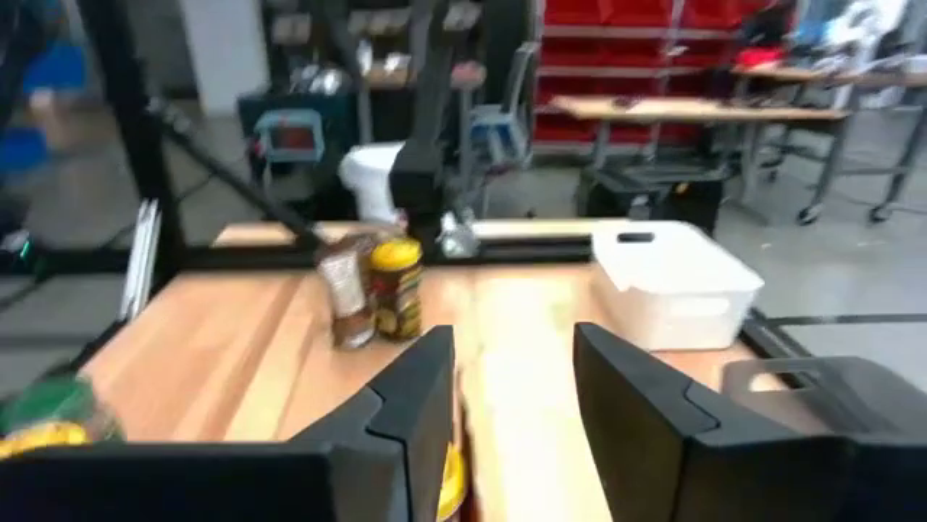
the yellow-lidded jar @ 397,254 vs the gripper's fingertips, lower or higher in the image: higher
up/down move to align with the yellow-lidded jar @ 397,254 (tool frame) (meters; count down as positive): 0.108
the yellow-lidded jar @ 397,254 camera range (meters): 0.490
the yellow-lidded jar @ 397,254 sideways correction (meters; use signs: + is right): -0.082
